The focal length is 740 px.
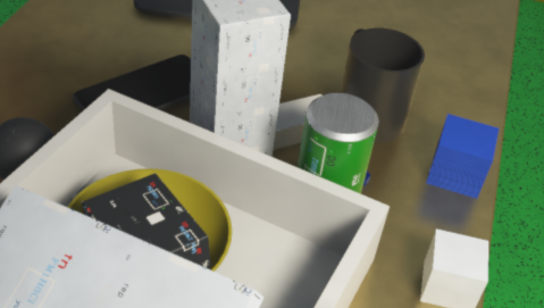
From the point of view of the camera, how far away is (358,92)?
796 millimetres

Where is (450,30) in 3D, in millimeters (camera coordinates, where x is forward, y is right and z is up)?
(1016, 243, 168)

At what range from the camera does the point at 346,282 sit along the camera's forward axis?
592mm

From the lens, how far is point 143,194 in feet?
2.107

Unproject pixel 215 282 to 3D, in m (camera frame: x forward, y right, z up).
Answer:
(0.492, -0.038, -0.085)

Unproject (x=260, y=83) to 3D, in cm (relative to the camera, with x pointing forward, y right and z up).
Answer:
(70.2, -1.1, 6.6)

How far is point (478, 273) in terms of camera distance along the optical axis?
647 millimetres

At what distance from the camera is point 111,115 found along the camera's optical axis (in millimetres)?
737

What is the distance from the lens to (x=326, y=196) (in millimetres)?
667

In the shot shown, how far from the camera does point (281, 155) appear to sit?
803mm

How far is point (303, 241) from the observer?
713 mm

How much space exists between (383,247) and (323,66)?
0.291 metres

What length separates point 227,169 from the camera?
0.708 meters
